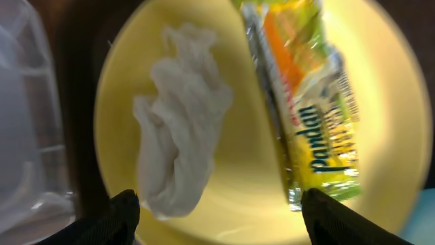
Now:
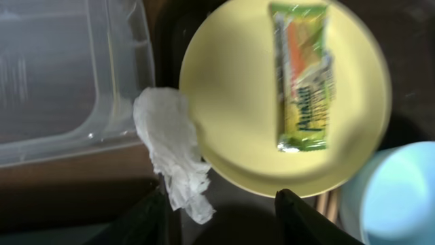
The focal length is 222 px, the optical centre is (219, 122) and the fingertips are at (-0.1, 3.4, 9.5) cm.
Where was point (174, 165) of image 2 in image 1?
out of view
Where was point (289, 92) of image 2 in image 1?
[289, 119]
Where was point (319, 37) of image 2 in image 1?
[315, 27]
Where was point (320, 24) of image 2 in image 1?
[313, 8]
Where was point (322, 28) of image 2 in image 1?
[318, 14]
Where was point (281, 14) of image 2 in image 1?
[250, 4]
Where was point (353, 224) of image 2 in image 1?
out of view
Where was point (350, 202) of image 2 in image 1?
out of view
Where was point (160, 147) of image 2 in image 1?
out of view
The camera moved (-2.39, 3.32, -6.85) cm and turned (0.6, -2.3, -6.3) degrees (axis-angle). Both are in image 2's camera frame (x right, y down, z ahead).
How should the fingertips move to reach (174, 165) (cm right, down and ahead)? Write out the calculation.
In image 1: out of view, so can't triangulate
Depth by eye ≈ 15.9 cm
Right of the camera = (x − centre x) × depth ÷ focal length = (174 − 219) × 15.9 ÷ 222 = -3.2 cm
Down from the camera = (y − centre y) × depth ÷ focal length = (165 − 122) × 15.9 ÷ 222 = 3.1 cm
Offset = (right, down, depth) − fingertips = (-3.2, 3.1, 15.9) − (-0.1, 3.4, 9.5) = (-3.1, -0.3, 6.4) cm
Between the fingers? no
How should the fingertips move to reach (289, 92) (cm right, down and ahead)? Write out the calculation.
In image 1: (289, 119)
Lens distortion: small
With the camera's turn undone = (289, 119) rotated by (-0.6, 2.3, 6.3) degrees = (299, 130)
Parallax in y = 130 − 92 = 38 px
Pixels from centre = 130 − 122 = 8 px
Depth = (focal length × move down − pixels from centre × move ahead) ÷ parallax = (222 × 3.32 − 8 × (-6.85)) ÷ 38 = (737.04 − (-54.8)) ÷ 38 = 791.84 ÷ 38 = 20.8 cm
Right of the camera = (x − centre x) × depth ÷ focal length = (289 − 219) × 20.8 ÷ 222 = 6.6 cm
Down from the camera = (y − centre y) × depth ÷ focal length = (92 − 122) × 20.8 ÷ 222 = -2.8 cm
Offset = (right, down, depth) − fingertips = (6.6, -2.8, 20.8) − (-0.1, 3.4, 9.5) = (6.7, -6.2, 11.3) cm
Between the fingers? no
